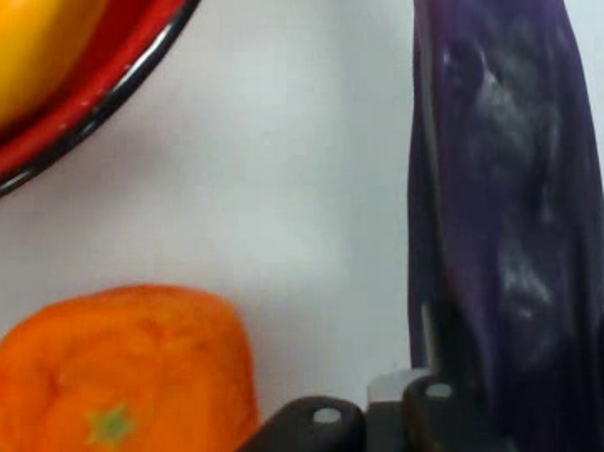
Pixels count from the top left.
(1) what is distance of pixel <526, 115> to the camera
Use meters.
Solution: 0.173 m
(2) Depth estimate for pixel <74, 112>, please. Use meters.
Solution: 0.237 m
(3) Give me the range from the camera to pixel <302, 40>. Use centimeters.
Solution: 26.8 cm
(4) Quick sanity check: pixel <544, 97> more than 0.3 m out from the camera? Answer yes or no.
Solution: no
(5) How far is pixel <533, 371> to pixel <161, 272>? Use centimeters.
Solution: 12.3 cm
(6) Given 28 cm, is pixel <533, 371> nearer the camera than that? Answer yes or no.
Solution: yes
